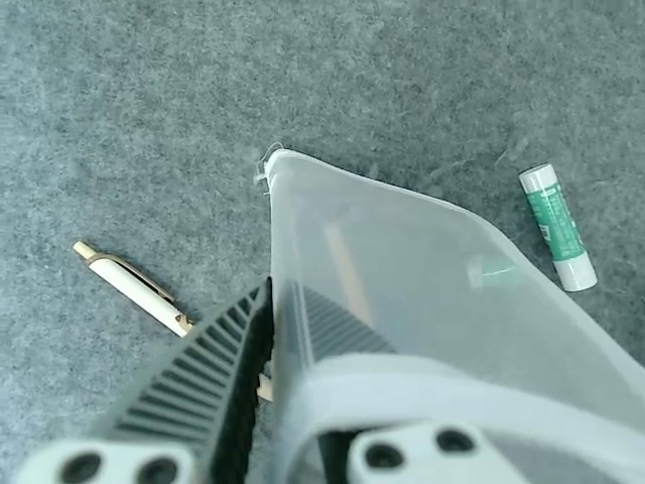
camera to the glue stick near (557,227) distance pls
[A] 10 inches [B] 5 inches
A
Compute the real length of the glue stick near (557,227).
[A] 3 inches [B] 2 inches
A
